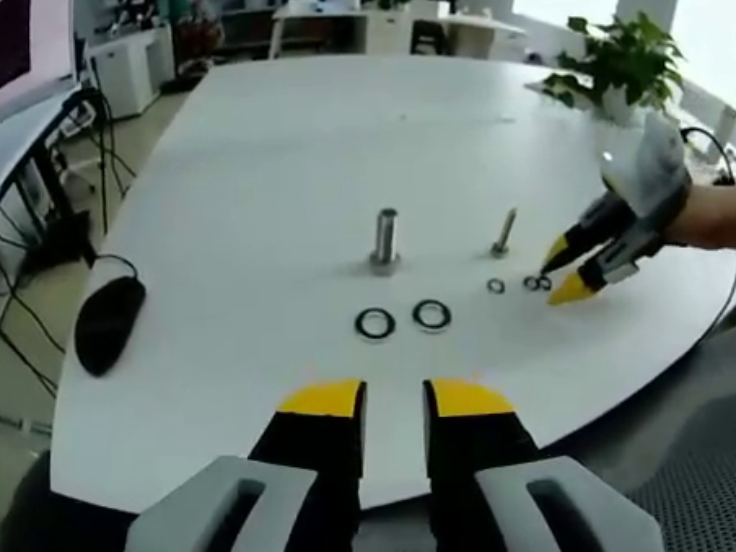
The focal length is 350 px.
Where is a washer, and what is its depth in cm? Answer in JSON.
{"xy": [370, 311], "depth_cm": 30.7}
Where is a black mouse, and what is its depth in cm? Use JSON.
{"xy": [109, 311], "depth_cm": 23.9}
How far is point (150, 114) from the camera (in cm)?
275.5
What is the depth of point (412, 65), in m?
1.011
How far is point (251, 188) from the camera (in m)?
0.444
